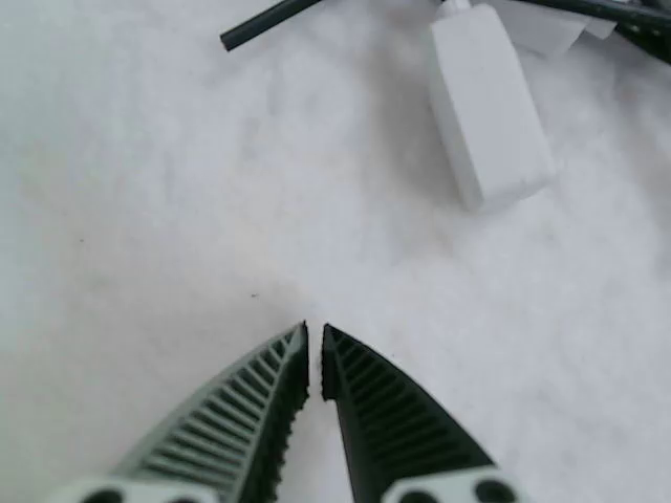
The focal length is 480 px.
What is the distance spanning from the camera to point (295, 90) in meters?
0.162

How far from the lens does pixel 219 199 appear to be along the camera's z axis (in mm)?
160

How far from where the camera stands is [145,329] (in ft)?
0.514

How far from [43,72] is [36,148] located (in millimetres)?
26

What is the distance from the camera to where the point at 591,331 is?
156 millimetres

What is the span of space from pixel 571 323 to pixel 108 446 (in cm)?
15.5

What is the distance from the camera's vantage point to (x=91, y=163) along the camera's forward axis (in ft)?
0.529

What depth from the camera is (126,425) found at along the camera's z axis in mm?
153

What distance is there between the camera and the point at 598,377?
0.509ft

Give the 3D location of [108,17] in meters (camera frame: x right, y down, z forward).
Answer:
(-0.074, -0.078, 0.162)

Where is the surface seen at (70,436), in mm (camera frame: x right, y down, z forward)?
(-82, 61, 154)

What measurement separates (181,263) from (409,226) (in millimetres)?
77

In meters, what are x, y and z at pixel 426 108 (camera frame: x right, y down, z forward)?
(0.034, -0.047, 0.164)

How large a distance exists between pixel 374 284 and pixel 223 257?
2.01 inches

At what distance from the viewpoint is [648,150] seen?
156 millimetres

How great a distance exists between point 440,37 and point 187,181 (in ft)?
0.302

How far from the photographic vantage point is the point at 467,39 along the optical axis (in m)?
0.142

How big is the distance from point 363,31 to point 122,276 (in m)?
0.116
